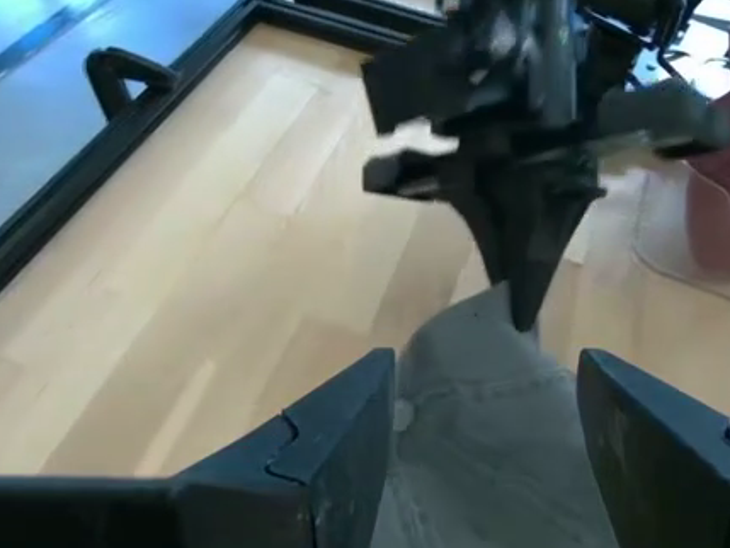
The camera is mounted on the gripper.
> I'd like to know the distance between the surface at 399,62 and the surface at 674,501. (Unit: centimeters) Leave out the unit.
20.0
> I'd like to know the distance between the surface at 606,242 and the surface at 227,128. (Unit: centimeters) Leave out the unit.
35.2
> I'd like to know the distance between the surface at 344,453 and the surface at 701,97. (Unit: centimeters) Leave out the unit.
20.7
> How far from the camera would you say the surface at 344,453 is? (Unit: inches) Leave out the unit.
2.7
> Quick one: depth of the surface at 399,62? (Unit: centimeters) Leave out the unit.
22.7
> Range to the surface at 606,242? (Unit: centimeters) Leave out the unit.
45.4
